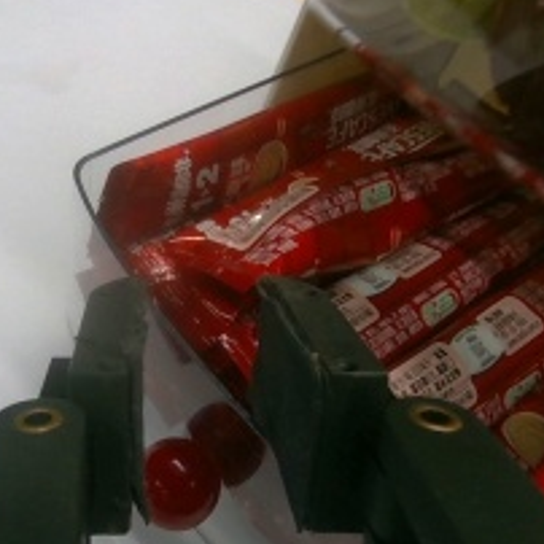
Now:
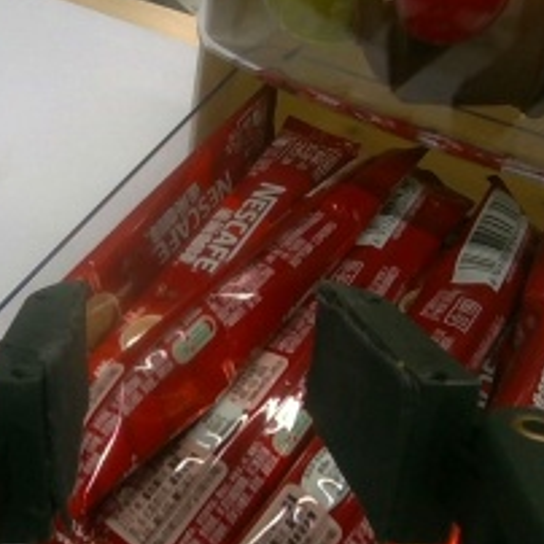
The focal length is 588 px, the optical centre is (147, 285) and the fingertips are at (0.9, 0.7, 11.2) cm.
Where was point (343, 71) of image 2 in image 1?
[459, 77]
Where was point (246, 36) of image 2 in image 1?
[359, 5]
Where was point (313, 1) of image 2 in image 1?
out of view
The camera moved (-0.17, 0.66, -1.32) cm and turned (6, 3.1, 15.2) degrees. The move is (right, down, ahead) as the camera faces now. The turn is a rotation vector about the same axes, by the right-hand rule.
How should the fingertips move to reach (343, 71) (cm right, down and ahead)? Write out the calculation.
Same point in image 1: (459, 77)
Lens distortion: small
Corrected for the turn = (459, 77) rotated by (-6, -3.1, -15.2) degrees = (356, 82)
Parallax in x = 356 − 343 = 13 px
Pixels from centre = 356 − 147 = 209 px
Depth = (focal length × move right − pixels from centre × move ahead) ÷ parallax = (588 × (-0.17) − 209 × (-1.32)) ÷ 13 = (-99.96 − (-275.88)) ÷ 13 = 175.92 ÷ 13 = 13.5 cm
Right of the camera = (x − centre x) × depth ÷ focal length = (343 − 147) × 13.5 ÷ 588 = 4.5 cm
Down from the camera = (y − centre y) × depth ÷ focal length = (71 − 285) × 13.5 ÷ 588 = -4.9 cm
From the fingertips = (right, down, depth) − fingertips = (4.5, -4.9, 13.5) − (0.9, 0.7, 11.2) = (3.6, -5.6, 2.3) cm
Between the fingers? no
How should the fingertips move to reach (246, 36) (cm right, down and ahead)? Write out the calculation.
Same point in image 1: (359, 5)
Lens distortion: small
Corrected for the turn = (359, 5) rotated by (-6, -3.1, -15.2) degrees = (248, 42)
Parallax in y = 42 − 36 = 6 px, too small to triangulate
Depth by eye ≈ 14.1 cm
Right of the camera = (x − centre x) × depth ÷ focal length = (246 − 147) × 14.1 ÷ 588 = 2.4 cm
Down from the camera = (y − centre y) × depth ÷ focal length = (36 − 285) × 14.1 ÷ 588 = -6.0 cm
From the fingertips = (right, down, depth) − fingertips = (2.4, -6.0, 14.1) − (0.9, 0.7, 11.2) = (1.5, -6.7, 2.9) cm
Between the fingers? no
